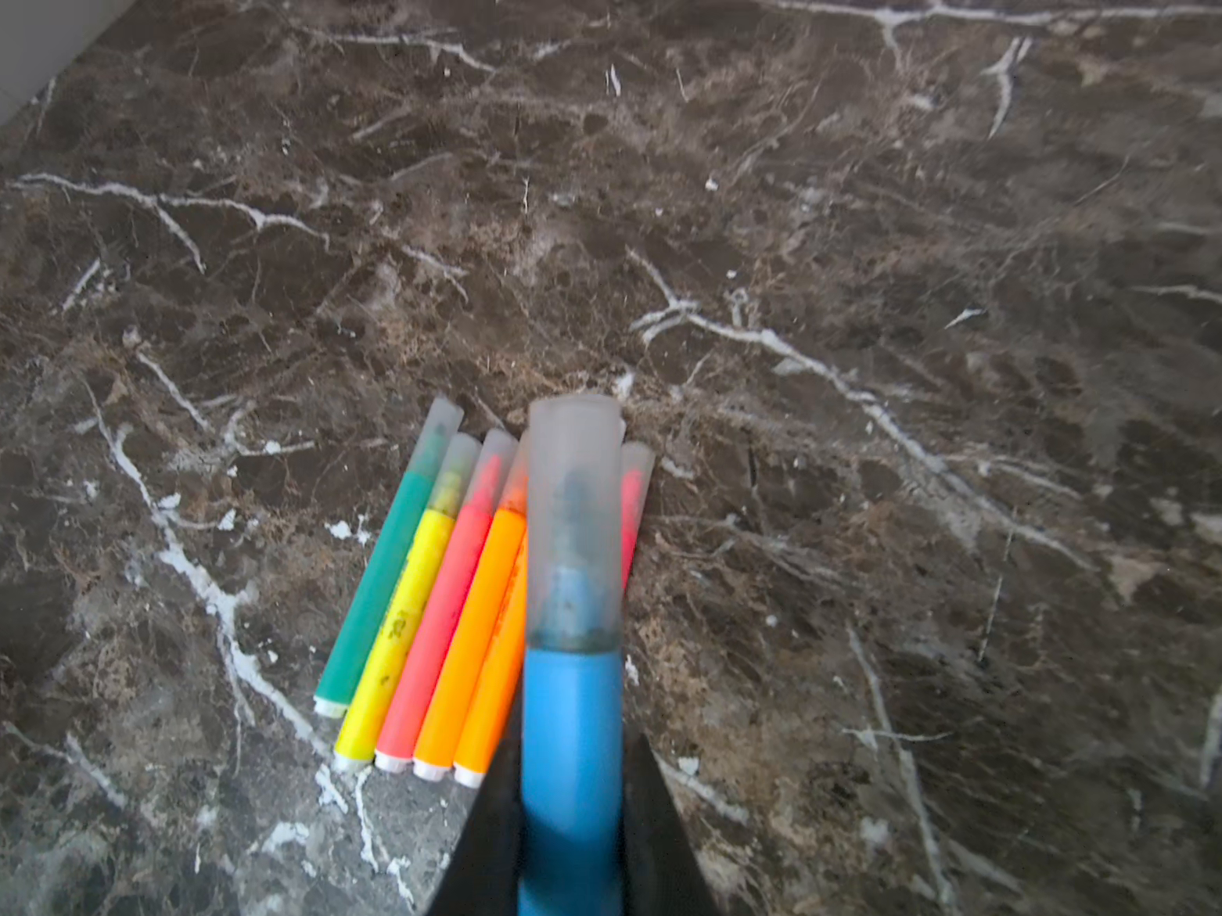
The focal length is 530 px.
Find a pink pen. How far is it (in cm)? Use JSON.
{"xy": [461, 555], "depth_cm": 22.1}
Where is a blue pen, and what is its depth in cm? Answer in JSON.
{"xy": [571, 669], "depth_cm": 7.5}
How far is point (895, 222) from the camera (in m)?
0.255
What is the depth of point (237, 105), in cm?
38.7
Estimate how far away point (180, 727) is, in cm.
23.0
